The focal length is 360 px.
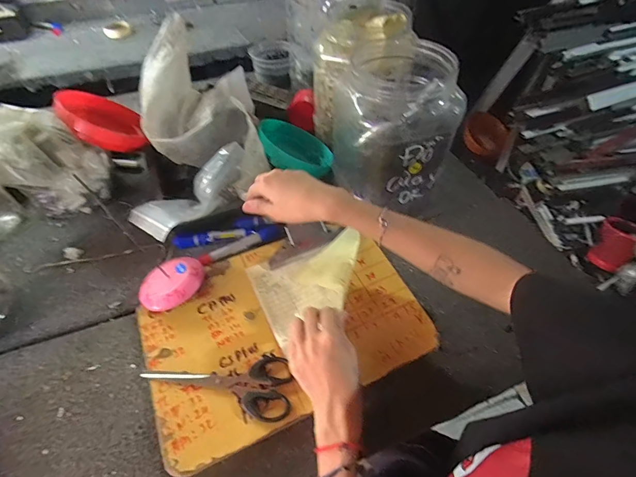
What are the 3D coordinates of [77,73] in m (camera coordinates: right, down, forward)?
(-0.742, -0.511, 1.100)

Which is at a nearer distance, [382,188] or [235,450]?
[235,450]

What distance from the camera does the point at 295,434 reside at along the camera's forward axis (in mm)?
382

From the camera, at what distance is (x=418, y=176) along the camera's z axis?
50.5 cm

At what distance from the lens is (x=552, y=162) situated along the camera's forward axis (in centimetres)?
168.5

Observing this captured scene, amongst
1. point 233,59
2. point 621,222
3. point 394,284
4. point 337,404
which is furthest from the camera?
point 621,222

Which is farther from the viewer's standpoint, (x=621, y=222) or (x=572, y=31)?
(x=621, y=222)

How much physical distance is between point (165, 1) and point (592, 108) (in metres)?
1.769

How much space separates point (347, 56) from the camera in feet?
1.811

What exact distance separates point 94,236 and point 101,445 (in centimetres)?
30.9

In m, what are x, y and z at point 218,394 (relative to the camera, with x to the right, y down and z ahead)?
(-0.112, 0.176, 0.402)

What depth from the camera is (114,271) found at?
0.512 m

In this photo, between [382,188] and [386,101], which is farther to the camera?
[382,188]

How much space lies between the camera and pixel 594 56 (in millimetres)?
1214

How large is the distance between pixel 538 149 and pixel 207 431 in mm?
1823

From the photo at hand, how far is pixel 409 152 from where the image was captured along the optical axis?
1.520ft

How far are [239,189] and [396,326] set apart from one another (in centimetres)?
30.2

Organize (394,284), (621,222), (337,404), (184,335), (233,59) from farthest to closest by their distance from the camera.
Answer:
(621,222)
(233,59)
(394,284)
(184,335)
(337,404)

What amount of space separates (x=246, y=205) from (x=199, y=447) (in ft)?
0.911

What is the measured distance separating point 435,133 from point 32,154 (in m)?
0.571

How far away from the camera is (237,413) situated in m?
0.390

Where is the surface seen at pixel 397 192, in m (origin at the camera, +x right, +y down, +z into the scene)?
(0.116, -0.067, 0.520)

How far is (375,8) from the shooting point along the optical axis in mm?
603
